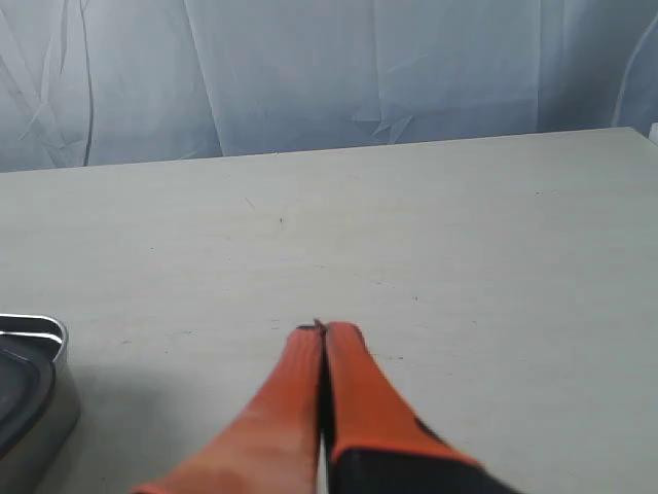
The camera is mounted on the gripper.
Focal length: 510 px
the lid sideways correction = left: 165 mm
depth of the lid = 281 mm
